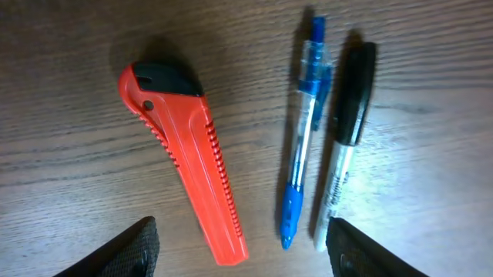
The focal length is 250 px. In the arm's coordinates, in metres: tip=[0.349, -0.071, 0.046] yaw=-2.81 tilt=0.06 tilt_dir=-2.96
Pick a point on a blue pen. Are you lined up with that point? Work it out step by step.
Blue pen: at (316, 76)
Where the gripper would land: (239, 155)
Gap right in the image ≈ 0.037 m
Gap up in the image ≈ 0.048 m
Image right, in the arm's axes = (cos(yaw), sin(yaw)) = (cos(-2.81), sin(-2.81)) = (-0.946, -0.326)
Image up, in the arm's axes = (-sin(yaw), cos(yaw)) = (0.326, -0.946)
Move = gap right × image right + gap up × image up = 0.037 × (-0.946, -0.326) + 0.048 × (0.326, -0.946) = (-0.019, -0.057) m
Goal = tip + move = (0.349, -0.071) + (-0.019, -0.057) = (0.330, -0.128) m
Distance to move = √((-0.019)² + (-0.057)²) = 0.060 m
Lined up (within 0.02 m)? 0.060 ≥ 0.02, so no
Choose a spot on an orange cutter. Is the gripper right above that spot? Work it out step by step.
Orange cutter: at (162, 96)
Where the gripper would land: (239, 155)
Gap right in the image ≈ -0.036 m
Gap up in the image ≈ 0.040 m
Image right, in the arm's axes = (cos(yaw), sin(yaw)) = (cos(-2.81), sin(-2.81)) = (-0.946, -0.326)
Image up, in the arm's axes = (-sin(yaw), cos(yaw)) = (0.326, -0.946)
Move = gap right × image right + gap up × image up = -0.036 × (-0.946, -0.326) + 0.040 × (0.326, -0.946) = (0.047, -0.026) m
Goal = tip + move = (0.349, -0.071) + (0.047, -0.026) = (0.396, -0.097) m
Distance to move = √(0.047² + (-0.026)²) = 0.054 m
Lined up (within 0.02 m)? 0.054 ≥ 0.02, so no
